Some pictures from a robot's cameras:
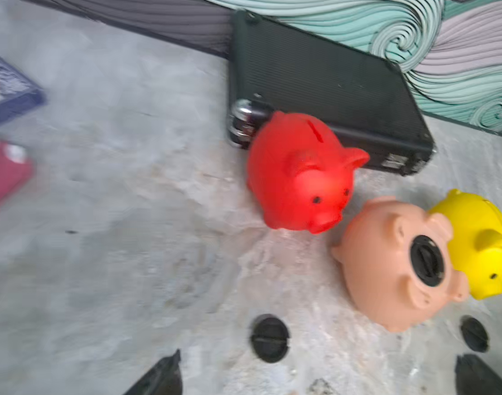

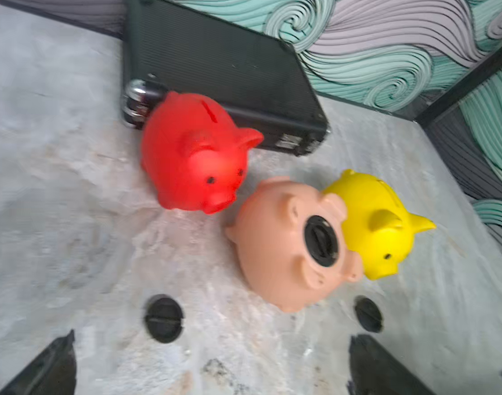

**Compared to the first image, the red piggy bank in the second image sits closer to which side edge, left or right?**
left

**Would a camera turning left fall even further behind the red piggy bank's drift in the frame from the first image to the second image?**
no

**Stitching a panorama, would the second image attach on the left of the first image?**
no

